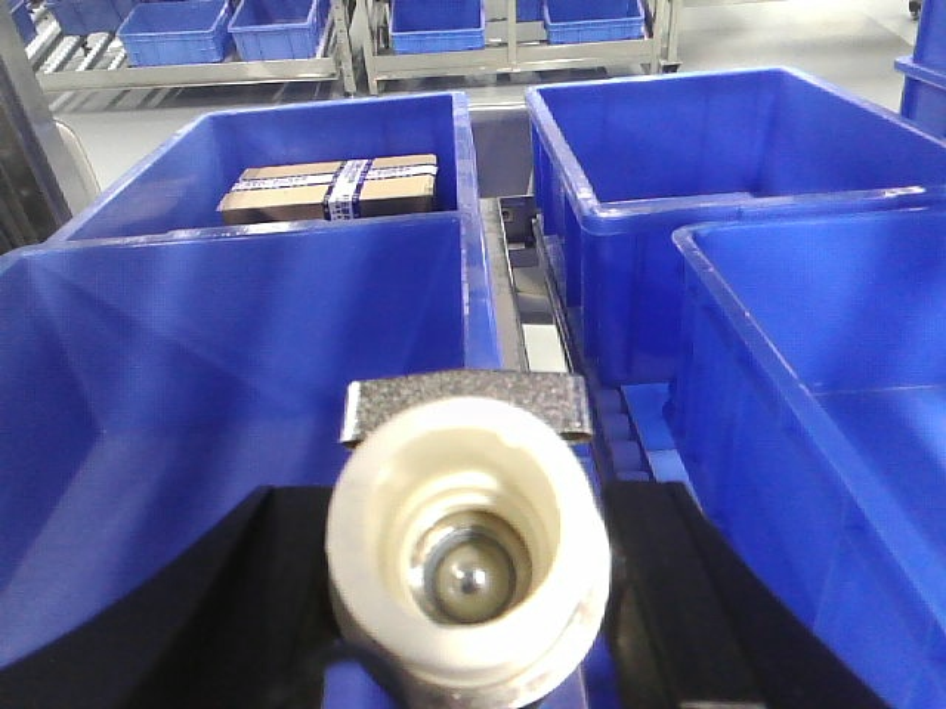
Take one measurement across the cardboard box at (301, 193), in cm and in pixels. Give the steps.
Physical size ≈ 23.8 cm
Endpoints: (221, 200), (433, 182)
Apparent size = √((433 - 221)² + (200 - 182)²) = 213 px
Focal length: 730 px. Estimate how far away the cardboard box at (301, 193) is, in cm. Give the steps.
Depth = focal length · physical size / apparent size = 730 · 23.8 / 213 = 81.6 cm
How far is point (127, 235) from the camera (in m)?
0.648
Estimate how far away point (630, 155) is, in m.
0.905
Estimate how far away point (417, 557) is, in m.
0.099
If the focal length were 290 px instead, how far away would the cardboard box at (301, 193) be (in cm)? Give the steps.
Depth = focal length · physical size / apparent size = 290 · 23.8 / 213 = 32.4 cm
